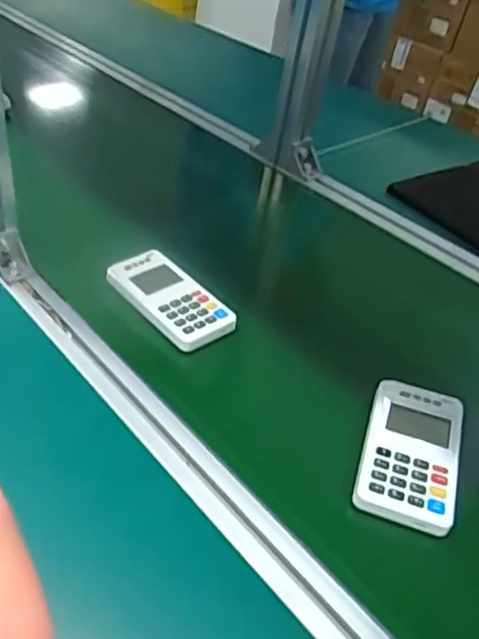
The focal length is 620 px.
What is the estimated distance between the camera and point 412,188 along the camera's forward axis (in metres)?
0.936

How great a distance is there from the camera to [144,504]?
1.485ft

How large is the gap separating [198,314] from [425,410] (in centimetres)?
22.6

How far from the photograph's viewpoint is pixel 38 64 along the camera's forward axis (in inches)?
49.09

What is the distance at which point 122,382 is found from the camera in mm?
549

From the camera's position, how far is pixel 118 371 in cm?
55.7

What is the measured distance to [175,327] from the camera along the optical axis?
609 millimetres

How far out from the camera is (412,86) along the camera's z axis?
2.284 meters

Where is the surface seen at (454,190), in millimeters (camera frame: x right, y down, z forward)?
(287, -171, 989)

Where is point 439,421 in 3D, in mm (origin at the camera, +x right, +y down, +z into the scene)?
(163, 93, 565)

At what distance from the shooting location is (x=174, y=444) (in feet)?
1.667

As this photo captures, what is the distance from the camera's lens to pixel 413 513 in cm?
48.2

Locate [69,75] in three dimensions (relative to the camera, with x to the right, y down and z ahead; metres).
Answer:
(-0.347, -0.468, 1.236)
